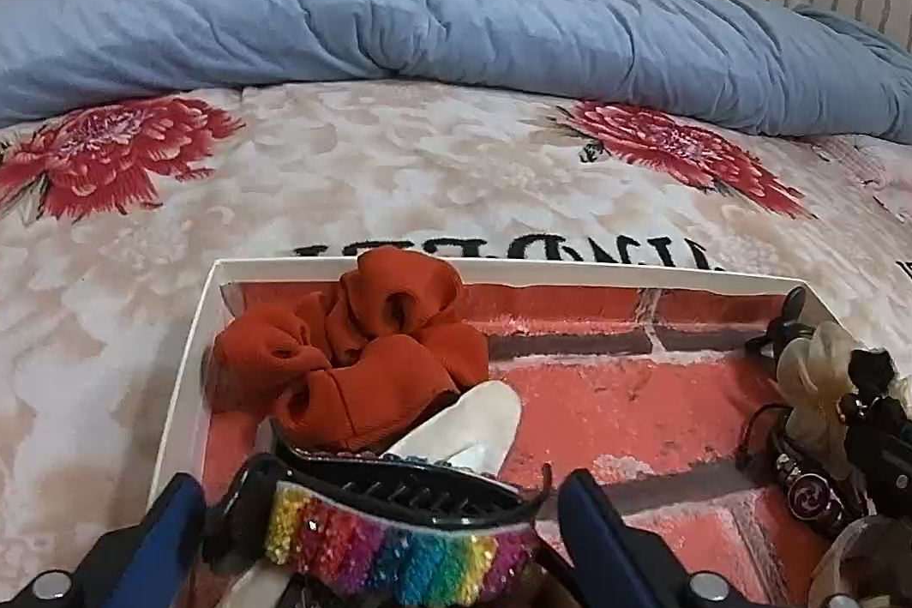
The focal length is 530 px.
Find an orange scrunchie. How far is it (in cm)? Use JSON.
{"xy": [347, 365], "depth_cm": 18.0}
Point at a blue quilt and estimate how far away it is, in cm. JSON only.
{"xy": [714, 56], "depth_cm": 52.1}
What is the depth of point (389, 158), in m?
0.38
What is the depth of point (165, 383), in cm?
20.4
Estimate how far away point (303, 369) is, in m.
0.17
